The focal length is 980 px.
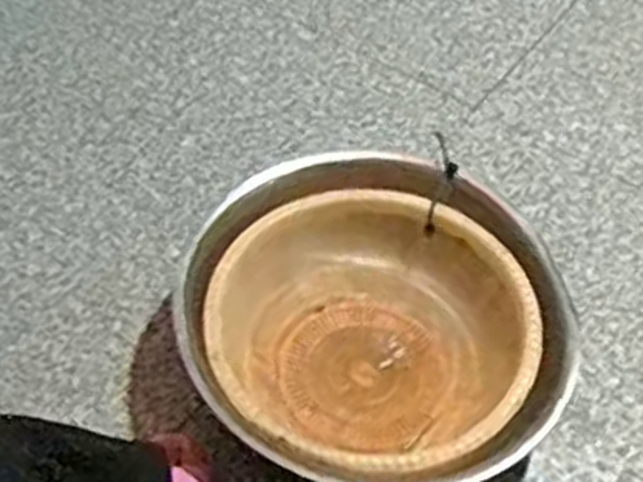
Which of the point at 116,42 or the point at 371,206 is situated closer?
the point at 371,206

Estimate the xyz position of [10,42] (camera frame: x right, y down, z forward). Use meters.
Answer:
(-0.401, -0.256, 1.258)

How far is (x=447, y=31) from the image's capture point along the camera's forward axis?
4.434ft

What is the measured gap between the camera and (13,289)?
1.028 metres

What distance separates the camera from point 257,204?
0.985 m

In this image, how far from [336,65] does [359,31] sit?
77 mm

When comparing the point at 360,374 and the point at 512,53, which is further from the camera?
the point at 512,53

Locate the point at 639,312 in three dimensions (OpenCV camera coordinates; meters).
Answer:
(0.345, 0.078, 1.059)

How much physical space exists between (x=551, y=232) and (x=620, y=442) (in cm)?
26.5

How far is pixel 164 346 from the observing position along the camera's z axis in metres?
0.989

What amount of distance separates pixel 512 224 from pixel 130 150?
1.529 ft

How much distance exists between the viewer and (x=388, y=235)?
1.004 meters

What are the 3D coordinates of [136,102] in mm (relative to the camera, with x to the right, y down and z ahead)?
(-229, -172, 1212)

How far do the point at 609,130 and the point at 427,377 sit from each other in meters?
0.466

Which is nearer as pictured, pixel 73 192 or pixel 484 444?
pixel 484 444

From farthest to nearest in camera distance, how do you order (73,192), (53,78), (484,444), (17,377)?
1. (53,78)
2. (73,192)
3. (17,377)
4. (484,444)

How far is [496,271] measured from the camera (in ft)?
3.227

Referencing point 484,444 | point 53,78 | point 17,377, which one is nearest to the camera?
point 484,444

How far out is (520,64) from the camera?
1.313 m

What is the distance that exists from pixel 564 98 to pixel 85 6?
65.5 cm

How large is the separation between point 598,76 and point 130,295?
69.7cm

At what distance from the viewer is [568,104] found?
126.6cm

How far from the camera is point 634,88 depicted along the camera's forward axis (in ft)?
4.264
